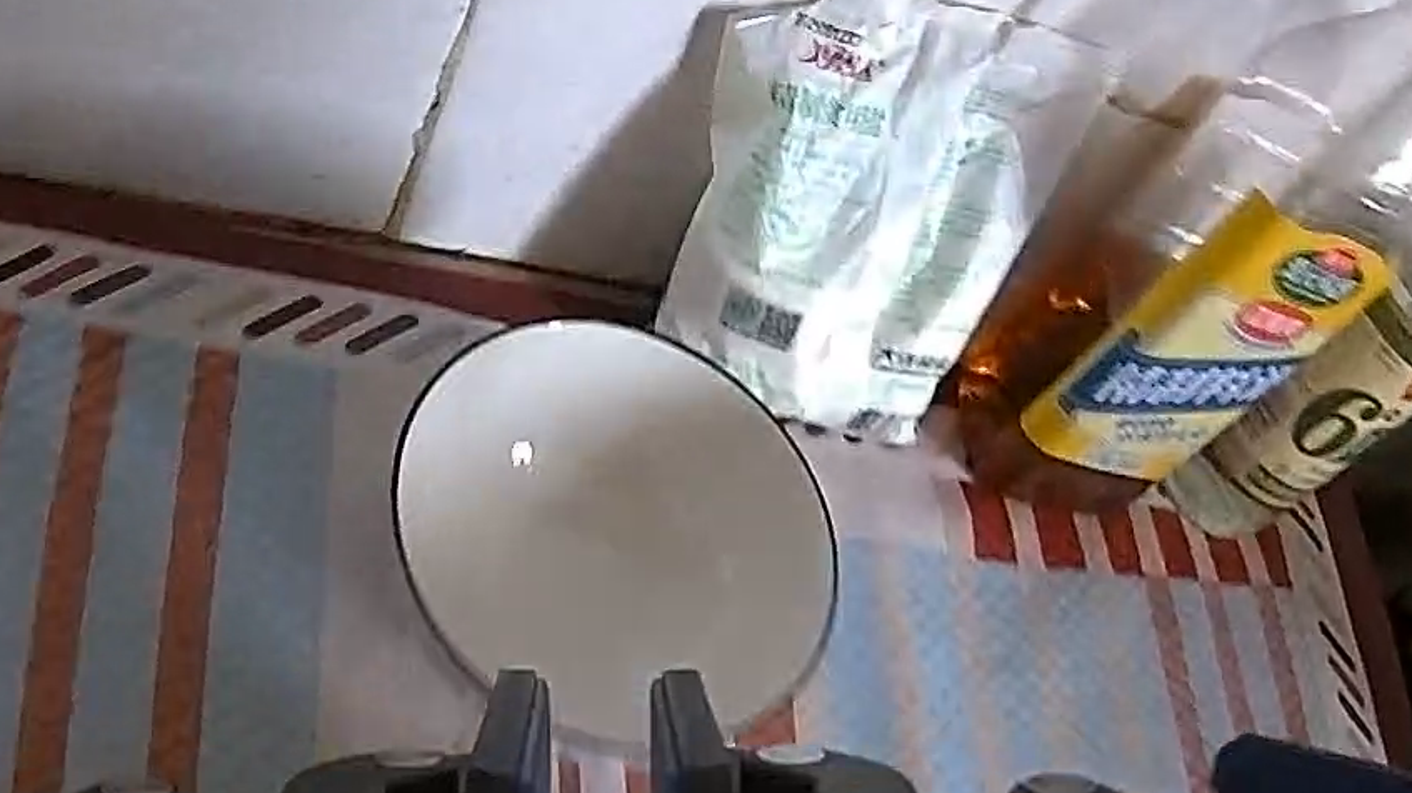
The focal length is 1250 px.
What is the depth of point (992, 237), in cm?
37.7
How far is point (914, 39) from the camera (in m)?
0.341
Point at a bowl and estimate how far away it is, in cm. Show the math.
Position in the image: (600, 513)
Endpoints: (413, 410), (817, 657)
Size in pixels = √((817 − 413)² + (657 − 410)²) = 474 px
Actual size ≈ 11.9 cm
Depth = focal length × actual size / size in pixels = 1250 × 11.9 / 474 = 31.4 cm
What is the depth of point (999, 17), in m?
0.338
